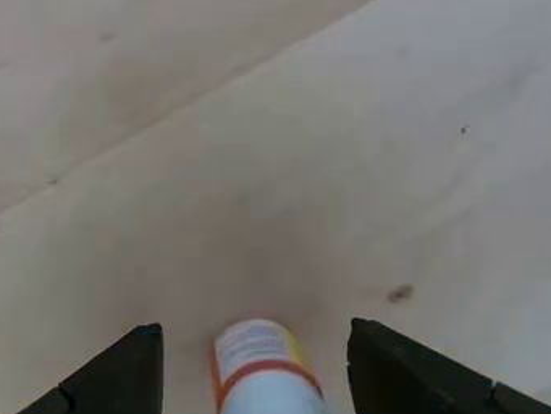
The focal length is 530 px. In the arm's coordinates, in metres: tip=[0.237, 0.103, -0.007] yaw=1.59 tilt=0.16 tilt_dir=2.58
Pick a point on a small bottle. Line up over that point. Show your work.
Small bottle: pixel (272, 413)
Going straight down, the gripper lands at: (251, 334)
Error right in the image ~ -0.001 m
Error up in the image ~ -0.003 m
Image right, in the arm's axes = (cos(yaw), sin(yaw)) = (cos(1.59), sin(1.59)) = (-0.019, 1.000)
Image up, in the arm's axes = (-sin(yaw), cos(yaw)) = (-1.000, -0.019)
Move = error right * image right + error up * image up = -0.001 * (-0.019, 1.000) + (-0.003) * (-1.000, -0.019) = (0.003, -0.001) m
New position = tip + move = (0.237, 0.103) + (0.003, -0.001) = (0.240, 0.102) m
Distance to move = sqrt(0.003**2 + (-0.001)**2) = 0.003 m
Lined up before moving (within 0.02 m)? 0.003 < 0.02, so yes
